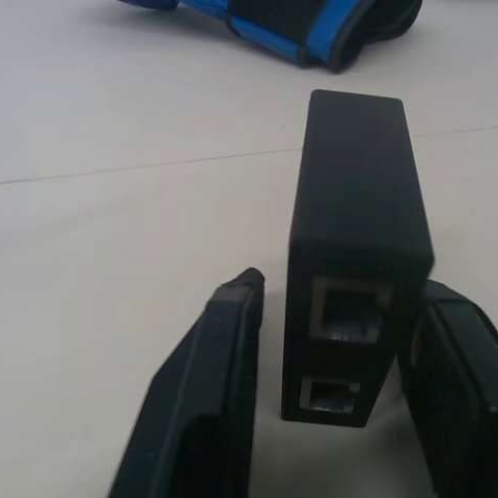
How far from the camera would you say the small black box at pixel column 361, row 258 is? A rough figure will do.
7 centimetres
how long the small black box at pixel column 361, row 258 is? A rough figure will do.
8 centimetres
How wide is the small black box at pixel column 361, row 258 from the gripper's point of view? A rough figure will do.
2 centimetres
